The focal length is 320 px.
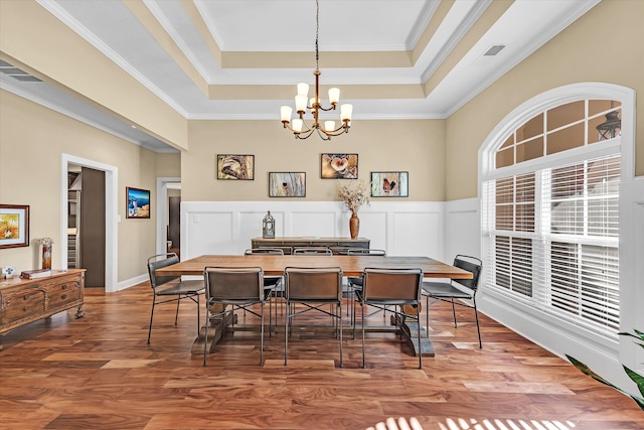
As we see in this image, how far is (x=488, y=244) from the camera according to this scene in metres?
4.07

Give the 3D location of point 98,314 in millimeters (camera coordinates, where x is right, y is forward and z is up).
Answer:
(-2813, 4043, -1251)

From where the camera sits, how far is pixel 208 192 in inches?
214

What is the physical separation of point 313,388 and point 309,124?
415 cm

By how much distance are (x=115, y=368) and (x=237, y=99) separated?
145 inches

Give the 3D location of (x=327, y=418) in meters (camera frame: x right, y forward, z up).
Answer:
(0.03, 1.98, -1.25)

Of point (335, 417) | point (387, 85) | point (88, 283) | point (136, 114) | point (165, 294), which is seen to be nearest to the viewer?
point (335, 417)

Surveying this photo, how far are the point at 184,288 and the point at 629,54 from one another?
13.2 ft

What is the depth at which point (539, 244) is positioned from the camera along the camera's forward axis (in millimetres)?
3141

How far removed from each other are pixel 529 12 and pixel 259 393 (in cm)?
364

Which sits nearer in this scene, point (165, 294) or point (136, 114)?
point (165, 294)

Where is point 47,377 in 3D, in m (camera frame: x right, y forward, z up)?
(-2.11, 2.47, -1.24)

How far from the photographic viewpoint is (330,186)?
17.7ft

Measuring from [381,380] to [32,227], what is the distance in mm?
4328

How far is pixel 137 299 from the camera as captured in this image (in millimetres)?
4797

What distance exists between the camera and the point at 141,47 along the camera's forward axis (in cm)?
326

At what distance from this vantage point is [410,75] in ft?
15.0

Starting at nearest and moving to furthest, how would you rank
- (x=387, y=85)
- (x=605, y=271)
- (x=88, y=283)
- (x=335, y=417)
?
1. (x=335, y=417)
2. (x=605, y=271)
3. (x=387, y=85)
4. (x=88, y=283)

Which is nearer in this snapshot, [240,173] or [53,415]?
[53,415]

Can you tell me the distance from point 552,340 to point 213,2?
465 centimetres

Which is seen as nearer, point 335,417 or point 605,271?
point 335,417

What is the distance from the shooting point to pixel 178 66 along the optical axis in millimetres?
3715

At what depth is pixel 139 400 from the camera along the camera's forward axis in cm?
217
